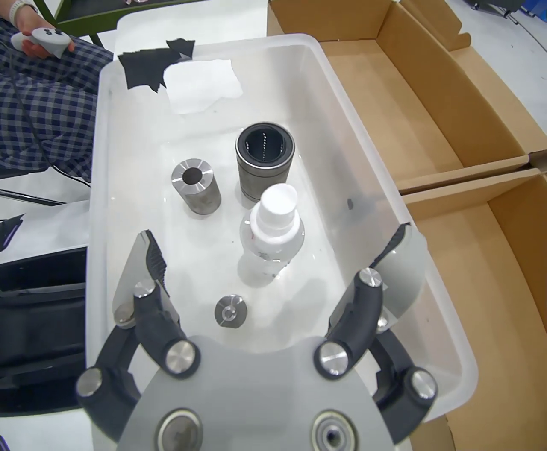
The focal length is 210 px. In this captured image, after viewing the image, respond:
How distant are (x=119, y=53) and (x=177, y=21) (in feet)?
0.409

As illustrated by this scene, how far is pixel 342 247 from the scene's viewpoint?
203 millimetres

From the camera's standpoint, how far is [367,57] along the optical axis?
0.325m

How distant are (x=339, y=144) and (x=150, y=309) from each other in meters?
0.175

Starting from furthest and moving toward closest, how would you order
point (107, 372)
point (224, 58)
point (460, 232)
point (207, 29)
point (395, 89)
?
point (207, 29) > point (395, 89) > point (460, 232) > point (224, 58) > point (107, 372)

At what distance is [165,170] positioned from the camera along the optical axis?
245 millimetres

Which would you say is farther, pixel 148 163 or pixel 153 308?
pixel 148 163

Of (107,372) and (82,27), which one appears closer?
(107,372)

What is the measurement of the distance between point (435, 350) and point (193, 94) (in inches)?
11.46

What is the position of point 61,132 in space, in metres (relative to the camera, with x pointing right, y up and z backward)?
(-0.401, 0.168, -0.375)

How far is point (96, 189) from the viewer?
0.128m

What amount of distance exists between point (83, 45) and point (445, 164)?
0.749 metres

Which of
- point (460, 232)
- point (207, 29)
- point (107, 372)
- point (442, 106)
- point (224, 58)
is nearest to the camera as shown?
point (107, 372)

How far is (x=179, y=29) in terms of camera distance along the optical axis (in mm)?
347

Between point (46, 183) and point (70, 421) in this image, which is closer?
point (70, 421)

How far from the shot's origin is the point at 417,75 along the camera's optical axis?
28.8 cm

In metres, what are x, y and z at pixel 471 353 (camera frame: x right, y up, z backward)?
(0.113, -0.074, -0.099)

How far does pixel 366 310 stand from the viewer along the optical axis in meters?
0.073

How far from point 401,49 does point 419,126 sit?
143mm

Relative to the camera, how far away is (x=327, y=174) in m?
0.204

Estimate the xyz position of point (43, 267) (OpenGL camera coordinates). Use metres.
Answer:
(-0.523, -0.119, -0.448)

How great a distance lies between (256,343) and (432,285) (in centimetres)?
15.1

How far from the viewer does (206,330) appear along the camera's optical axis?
190mm
